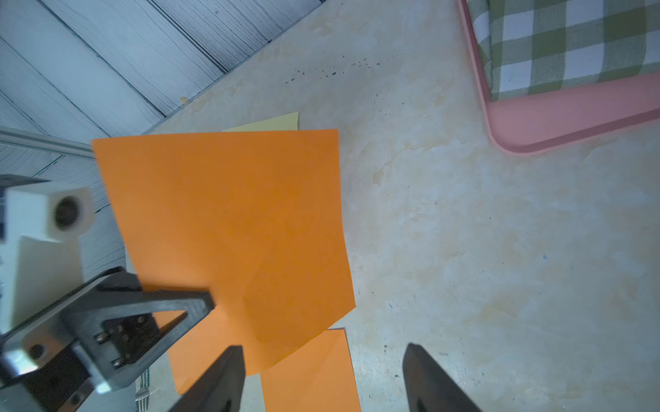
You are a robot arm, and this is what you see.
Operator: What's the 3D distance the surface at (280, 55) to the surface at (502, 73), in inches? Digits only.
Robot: 13.3
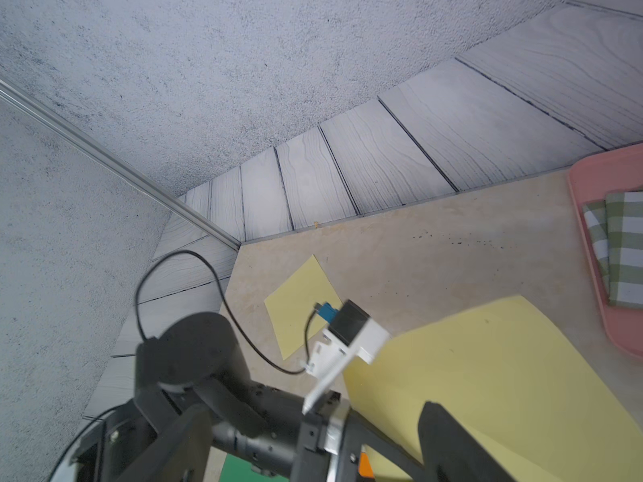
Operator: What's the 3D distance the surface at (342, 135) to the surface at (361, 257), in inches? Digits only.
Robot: 10.0
